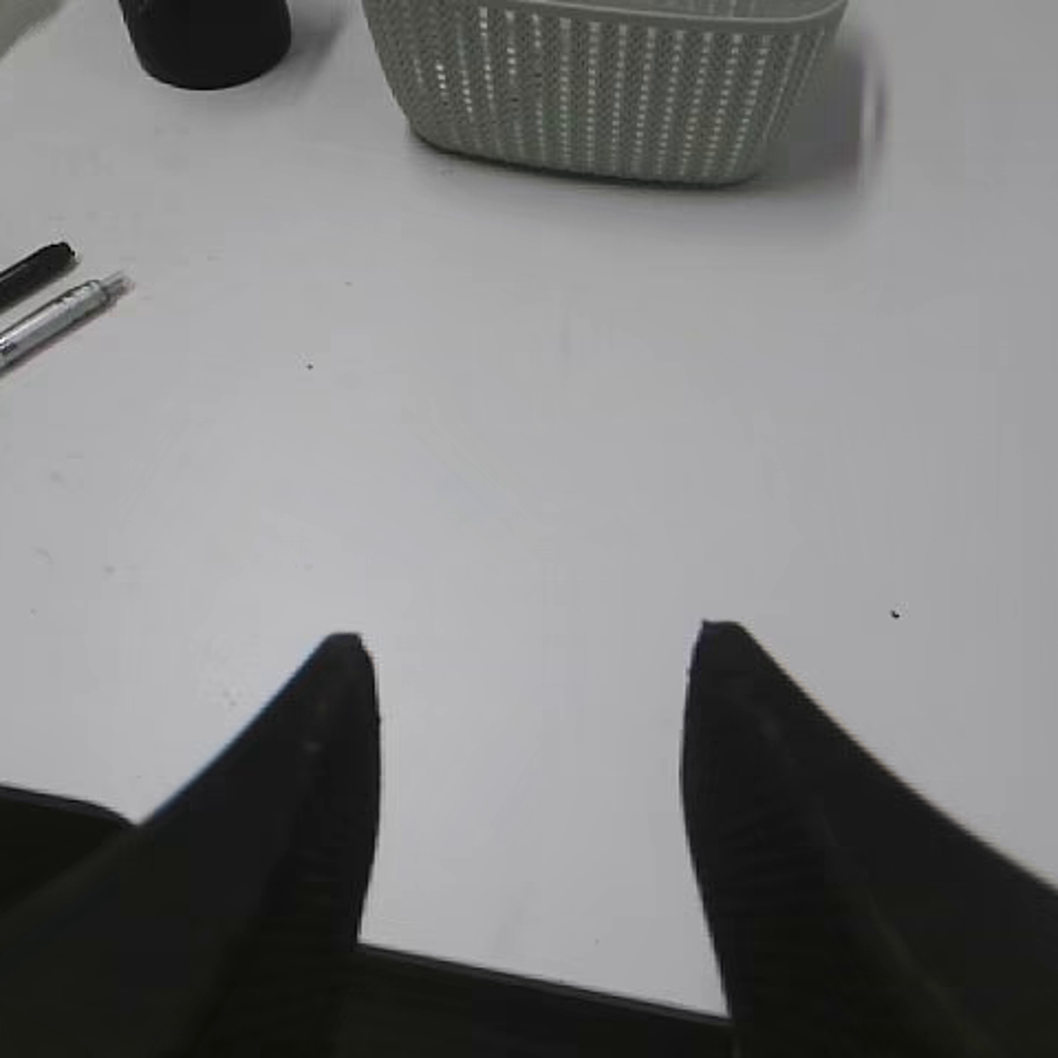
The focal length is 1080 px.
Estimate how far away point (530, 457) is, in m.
0.401
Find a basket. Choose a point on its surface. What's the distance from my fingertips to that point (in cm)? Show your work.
Where the fingertips would meet: at (536, 715), depth: about 12.1 cm
Basket: at (609, 91), depth: about 44.0 cm
Ahead = object depth - fingertip depth = 44.0 - 12.1 = 31.9 cm
Right of the fingertips: about 2.6 cm
Down from the fingertips: about -18.7 cm
Straight-line distance = sqrt(ahead^2 + right^2 + down^2) = sqrt(31.9^2 + 2.6^2 + (-18.7)^2) = 37.1 cm
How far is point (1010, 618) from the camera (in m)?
0.363
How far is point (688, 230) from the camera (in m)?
0.470
